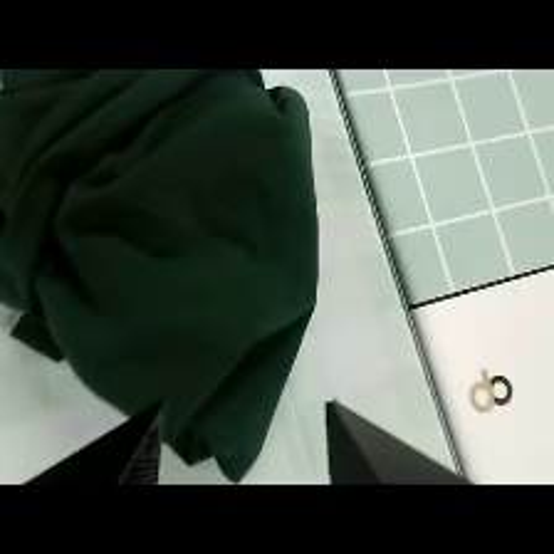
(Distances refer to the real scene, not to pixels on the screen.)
Q1. how far is it point (216, 431) to point (532, 332)
A1. 24.4cm

Q2. Quick one: depth of point (406, 199)?
A2. 39.4cm

Q3. What's the depth of point (216, 431) in this frame?
A3. 30.7cm

Q4. Where along the depth axis is point (545, 340), counting from the camera?
A4. 40.3cm

Q5. Estimate how far from the lens point (298, 354) is.
A5. 35.7cm

Q6. What distance separates point (367, 332) from point (438, 127)?
A6. 16.3cm

Q7. What's the range from the camera to point (438, 127)?
A7. 40.9cm

Q8. What is the depth value of point (532, 332)?
A8. 40.2cm

